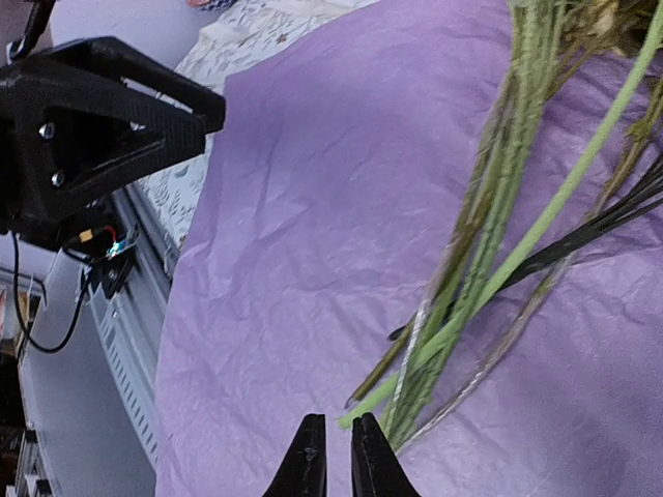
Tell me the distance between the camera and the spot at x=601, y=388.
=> 13.0 cm
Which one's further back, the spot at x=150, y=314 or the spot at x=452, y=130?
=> the spot at x=150, y=314
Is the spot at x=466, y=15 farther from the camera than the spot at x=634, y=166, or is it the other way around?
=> the spot at x=466, y=15
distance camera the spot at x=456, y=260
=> 17.0 cm
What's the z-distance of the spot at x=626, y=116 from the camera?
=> 15.2 cm
